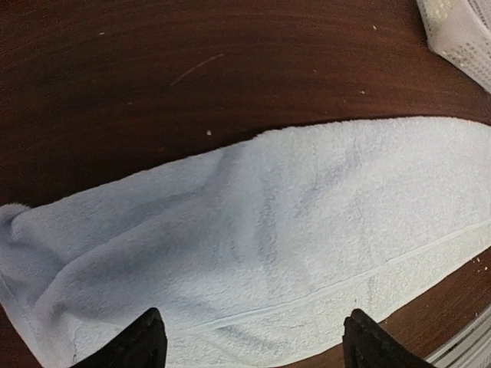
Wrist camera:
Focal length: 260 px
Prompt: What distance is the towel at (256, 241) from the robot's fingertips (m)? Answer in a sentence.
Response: The gap from the gripper tips to the towel at (256, 241) is around 0.099 metres.

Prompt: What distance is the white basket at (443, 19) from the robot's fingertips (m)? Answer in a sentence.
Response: The gap from the gripper tips to the white basket at (443, 19) is around 0.398 metres.

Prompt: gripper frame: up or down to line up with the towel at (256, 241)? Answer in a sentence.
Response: In the gripper's frame, the vertical direction toward the towel at (256, 241) is down.

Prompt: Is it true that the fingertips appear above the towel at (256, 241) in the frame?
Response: No.

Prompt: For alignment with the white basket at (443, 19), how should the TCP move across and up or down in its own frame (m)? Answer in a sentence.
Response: To line the gripper up with the white basket at (443, 19) in its own frame, it should move 0.249 metres right and 0.202 metres up.

